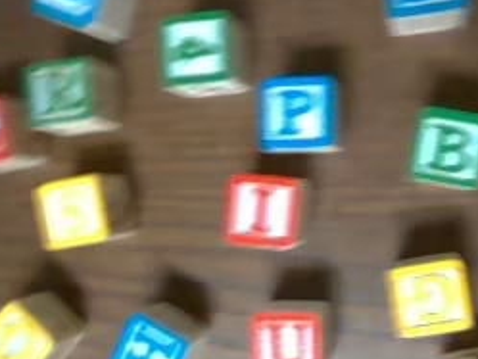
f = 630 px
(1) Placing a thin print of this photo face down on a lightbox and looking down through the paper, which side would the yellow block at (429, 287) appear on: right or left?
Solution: left
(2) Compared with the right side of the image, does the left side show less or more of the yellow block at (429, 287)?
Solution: less
